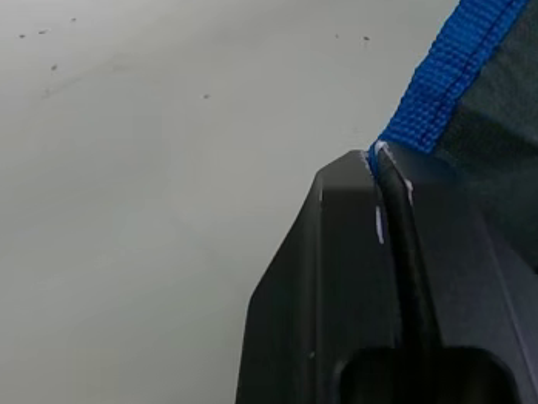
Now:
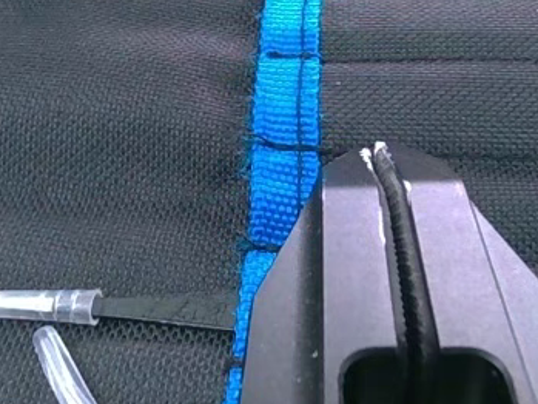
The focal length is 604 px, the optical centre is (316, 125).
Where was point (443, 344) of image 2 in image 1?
on the gripper
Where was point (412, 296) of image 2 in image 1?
on the gripper
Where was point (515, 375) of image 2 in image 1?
on the gripper
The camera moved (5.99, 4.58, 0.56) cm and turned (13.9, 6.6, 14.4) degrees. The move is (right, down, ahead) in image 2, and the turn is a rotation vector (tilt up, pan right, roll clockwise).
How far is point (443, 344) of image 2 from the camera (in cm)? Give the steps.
Same point in image 1: it moves with the camera, so can't triangulate
Depth ~ 4.9 cm
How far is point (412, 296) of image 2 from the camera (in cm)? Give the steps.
Same point in image 1: it moves with the camera, so can't triangulate
Depth ~ 5.4 cm
